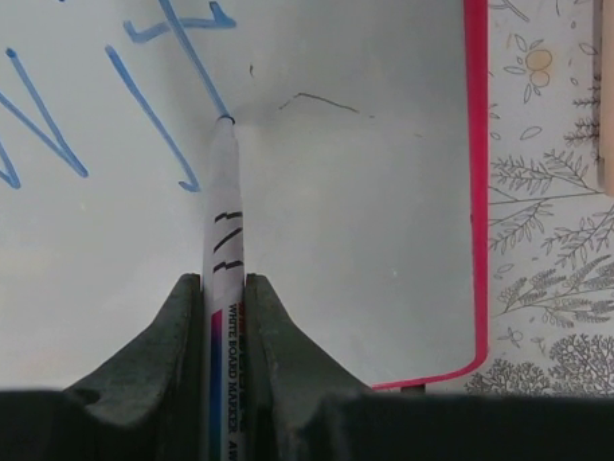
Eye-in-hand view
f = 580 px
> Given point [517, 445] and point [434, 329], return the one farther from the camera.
point [434, 329]
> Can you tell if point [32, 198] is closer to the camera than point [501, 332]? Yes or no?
yes
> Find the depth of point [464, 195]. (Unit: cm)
about 20.7 centimetres
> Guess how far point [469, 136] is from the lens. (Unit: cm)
about 18.5 centimetres
